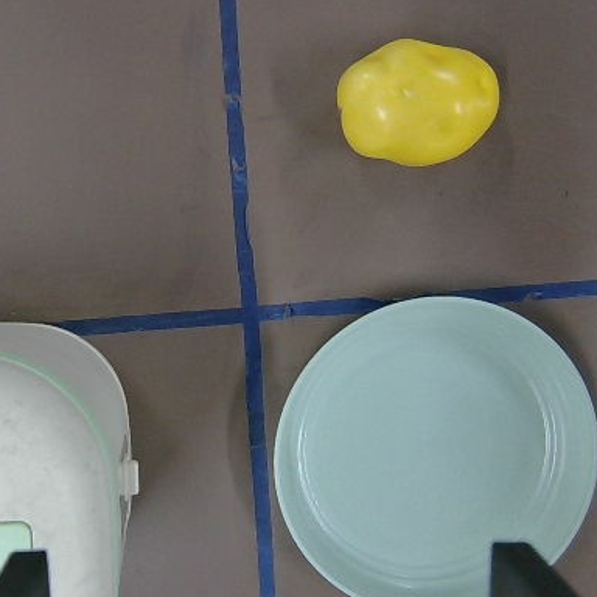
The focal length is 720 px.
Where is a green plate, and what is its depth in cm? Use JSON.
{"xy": [437, 432], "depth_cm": 45.6}
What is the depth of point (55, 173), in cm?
44.4
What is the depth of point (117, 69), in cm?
43.9
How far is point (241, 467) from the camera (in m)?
0.463
